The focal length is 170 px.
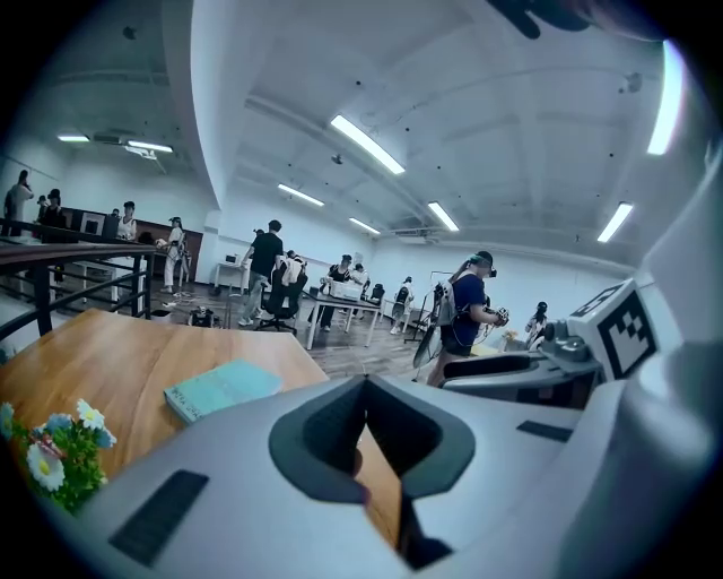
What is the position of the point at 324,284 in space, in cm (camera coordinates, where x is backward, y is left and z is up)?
(-283.6, 60.1, 7.9)

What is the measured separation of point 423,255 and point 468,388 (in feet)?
18.242

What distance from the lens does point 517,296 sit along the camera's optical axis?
127.29 inches

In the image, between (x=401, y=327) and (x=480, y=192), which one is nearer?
(x=480, y=192)

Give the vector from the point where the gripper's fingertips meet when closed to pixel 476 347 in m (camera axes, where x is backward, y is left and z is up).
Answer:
(-1.503, -1.269, -0.595)

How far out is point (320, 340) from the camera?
2733mm

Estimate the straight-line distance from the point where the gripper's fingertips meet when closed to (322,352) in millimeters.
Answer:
2461

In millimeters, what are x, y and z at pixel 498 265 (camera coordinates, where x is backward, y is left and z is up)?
(-3646, -3548, 613)

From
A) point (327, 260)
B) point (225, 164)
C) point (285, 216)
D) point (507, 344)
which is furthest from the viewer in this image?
point (327, 260)

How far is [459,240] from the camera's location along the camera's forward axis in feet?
13.648

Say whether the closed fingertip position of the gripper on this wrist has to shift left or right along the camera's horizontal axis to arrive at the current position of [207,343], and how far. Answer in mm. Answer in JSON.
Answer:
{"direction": "left", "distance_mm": 577}

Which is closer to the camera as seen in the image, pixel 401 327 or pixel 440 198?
pixel 440 198

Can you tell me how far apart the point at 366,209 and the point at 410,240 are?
171.0 cm

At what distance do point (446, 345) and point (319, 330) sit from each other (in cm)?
246.1

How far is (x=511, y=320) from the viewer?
324.8cm

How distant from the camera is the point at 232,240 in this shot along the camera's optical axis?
4.223m

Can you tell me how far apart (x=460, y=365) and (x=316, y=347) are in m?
2.516

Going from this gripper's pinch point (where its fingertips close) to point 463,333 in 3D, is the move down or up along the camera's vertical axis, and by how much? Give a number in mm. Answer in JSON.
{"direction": "down", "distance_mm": 307}

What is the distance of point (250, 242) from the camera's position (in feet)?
14.876

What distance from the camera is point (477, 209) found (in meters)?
3.595

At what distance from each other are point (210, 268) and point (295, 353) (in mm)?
5335

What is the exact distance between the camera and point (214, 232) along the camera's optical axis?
3.843 m

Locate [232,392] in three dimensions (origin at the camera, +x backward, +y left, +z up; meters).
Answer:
(-0.295, 0.289, -0.235)

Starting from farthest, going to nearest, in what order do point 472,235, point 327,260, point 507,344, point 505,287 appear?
point 327,260, point 472,235, point 505,287, point 507,344

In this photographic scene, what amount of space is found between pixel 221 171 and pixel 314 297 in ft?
10.361

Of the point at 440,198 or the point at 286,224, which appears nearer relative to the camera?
the point at 440,198

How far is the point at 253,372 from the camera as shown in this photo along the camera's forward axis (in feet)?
1.302
